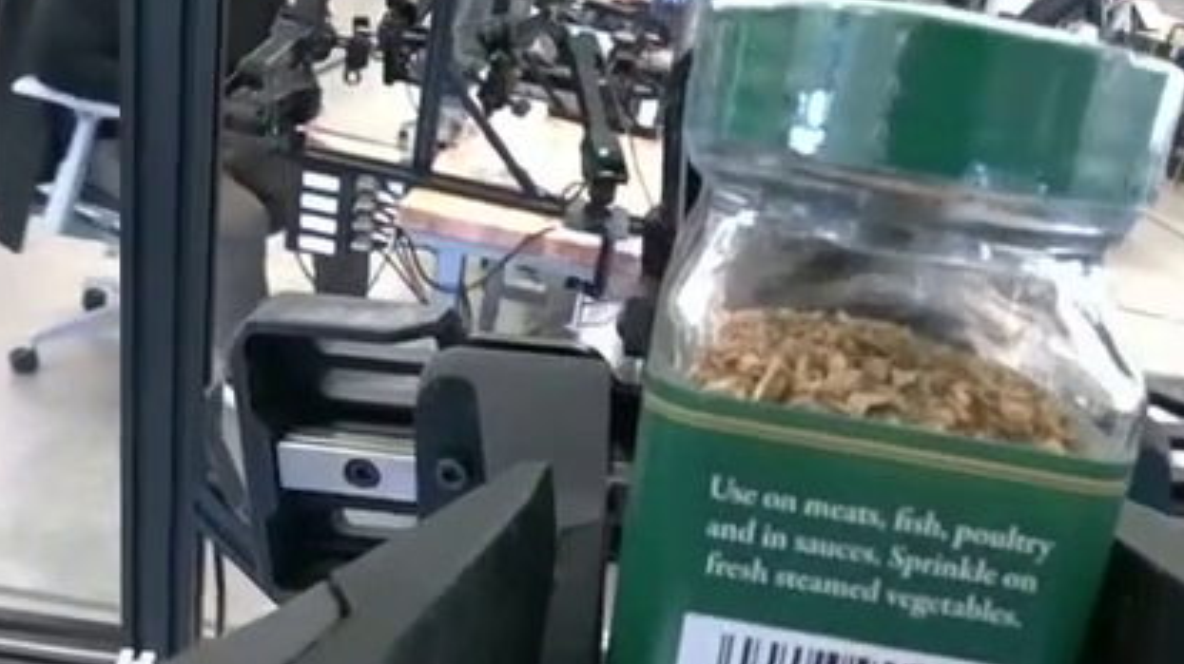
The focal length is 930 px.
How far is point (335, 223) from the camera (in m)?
1.823
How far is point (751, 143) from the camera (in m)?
0.077
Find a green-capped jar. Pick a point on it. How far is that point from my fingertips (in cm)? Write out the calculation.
Where the fingertips would meet: pixel (798, 507), depth ≈ 10.9 cm
Green-capped jar: pixel (894, 386), depth ≈ 7.4 cm
Forward = object depth - fingertip depth = 7.4 - 10.9 = -3.5 cm
Right of the fingertips ≈ 0.4 cm
Down from the fingertips ≈ -1.6 cm
Total distance = √(forward² + right² + down²) = √((-3.5)² + 0.4² + (-1.6)²) = 3.9 cm
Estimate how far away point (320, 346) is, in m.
0.159
